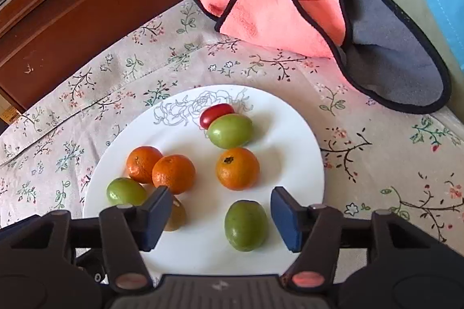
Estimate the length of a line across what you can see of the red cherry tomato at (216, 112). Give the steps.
True size ≈ 3.2 cm
Endpoints: (199, 123), (230, 104)
Size in pixels = sqrt((230 - 199)^2 + (123 - 104)^2) = 36 px
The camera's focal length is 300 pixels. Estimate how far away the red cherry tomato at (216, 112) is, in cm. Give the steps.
Distance from the camera = focal length * true size / size in pixels = 300 * 3.2 / 36 = 26.7 cm
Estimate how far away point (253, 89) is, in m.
0.276
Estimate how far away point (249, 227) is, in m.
0.181
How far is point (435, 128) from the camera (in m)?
0.196
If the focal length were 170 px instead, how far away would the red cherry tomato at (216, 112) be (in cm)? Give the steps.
Distance from the camera = focal length * true size / size in pixels = 170 * 3.2 / 36 = 15.1 cm
